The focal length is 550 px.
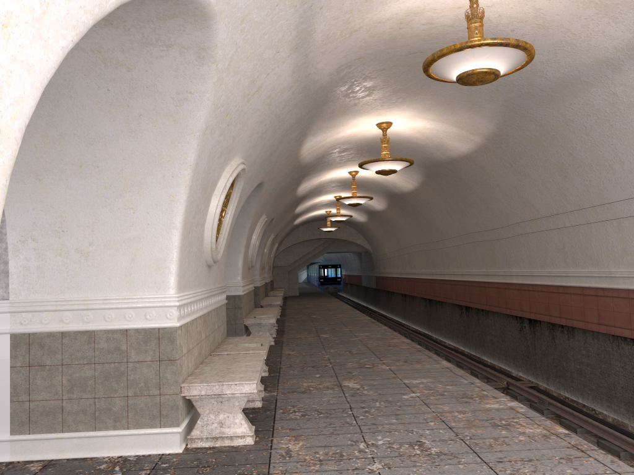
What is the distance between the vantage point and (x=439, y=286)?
17260 mm

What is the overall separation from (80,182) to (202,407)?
6.63 ft

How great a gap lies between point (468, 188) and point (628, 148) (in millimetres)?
5290

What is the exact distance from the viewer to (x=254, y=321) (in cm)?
1038

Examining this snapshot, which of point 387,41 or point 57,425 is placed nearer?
point 57,425

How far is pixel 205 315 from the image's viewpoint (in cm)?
583

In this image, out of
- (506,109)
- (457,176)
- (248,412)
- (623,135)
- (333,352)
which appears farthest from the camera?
(457,176)

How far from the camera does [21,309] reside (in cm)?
428

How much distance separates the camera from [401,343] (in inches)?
393

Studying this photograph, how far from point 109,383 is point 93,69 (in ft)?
7.73

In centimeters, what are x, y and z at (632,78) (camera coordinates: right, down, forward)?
(337, -170, 587)

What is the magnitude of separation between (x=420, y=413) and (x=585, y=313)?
4.88 m

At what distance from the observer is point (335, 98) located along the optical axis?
7.63m

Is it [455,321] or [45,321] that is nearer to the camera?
[45,321]

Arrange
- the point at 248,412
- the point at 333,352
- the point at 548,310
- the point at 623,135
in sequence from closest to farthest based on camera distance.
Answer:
the point at 248,412 → the point at 623,135 → the point at 333,352 → the point at 548,310

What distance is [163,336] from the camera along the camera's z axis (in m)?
4.34

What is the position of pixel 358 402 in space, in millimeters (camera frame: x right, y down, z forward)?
(427, 1710, 5690)

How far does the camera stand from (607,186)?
7.57m

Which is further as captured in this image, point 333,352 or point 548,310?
point 548,310

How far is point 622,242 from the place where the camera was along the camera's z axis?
7632 mm

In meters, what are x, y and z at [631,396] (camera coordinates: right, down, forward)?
(4.46, 2.25, 7.79)

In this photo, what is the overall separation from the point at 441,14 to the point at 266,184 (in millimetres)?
4547

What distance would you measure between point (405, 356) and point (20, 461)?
5.64 m
